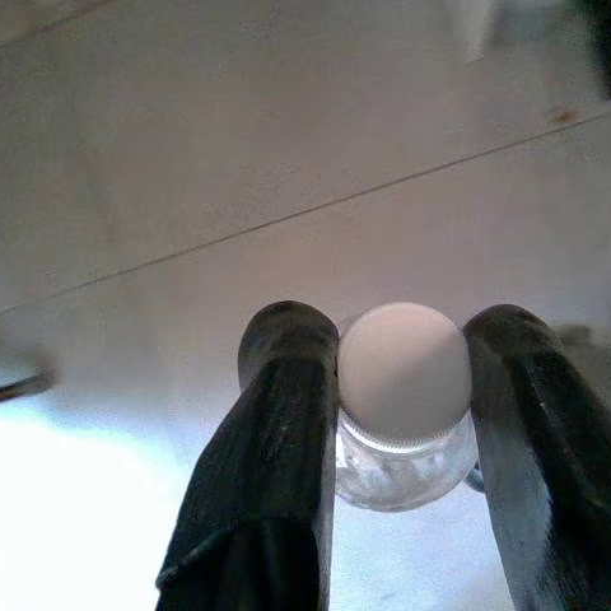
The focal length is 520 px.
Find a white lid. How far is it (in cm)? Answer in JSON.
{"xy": [404, 396], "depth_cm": 8.9}
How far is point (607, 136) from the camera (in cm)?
60.5
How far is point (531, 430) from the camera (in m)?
0.065
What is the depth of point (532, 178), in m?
0.625
